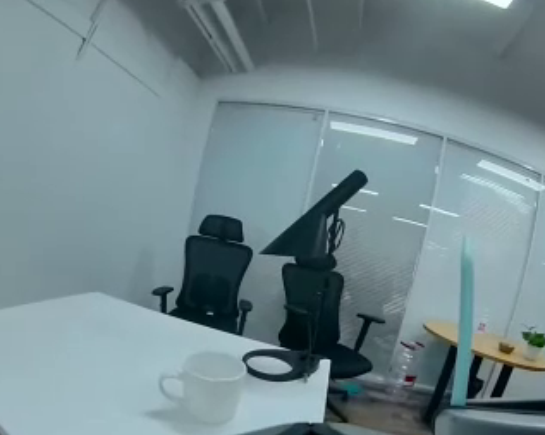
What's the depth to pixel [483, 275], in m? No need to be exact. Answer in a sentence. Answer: The depth of pixel [483, 275] is 1.8 metres.
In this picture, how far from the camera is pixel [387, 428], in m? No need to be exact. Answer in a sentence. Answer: The picture puts pixel [387, 428] at a depth of 1.2 metres.
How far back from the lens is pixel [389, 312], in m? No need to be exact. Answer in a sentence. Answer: Relative to the camera, pixel [389, 312] sits at a depth of 1.9 metres.
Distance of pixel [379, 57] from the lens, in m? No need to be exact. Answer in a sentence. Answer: Pixel [379, 57] sits 2.4 metres from the camera.
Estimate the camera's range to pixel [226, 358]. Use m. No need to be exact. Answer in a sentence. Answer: The distance between the lens and pixel [226, 358] is 0.4 metres.
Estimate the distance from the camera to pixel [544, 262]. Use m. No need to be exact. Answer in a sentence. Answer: In camera coordinates, pixel [544, 262] has a depth of 1.7 metres.
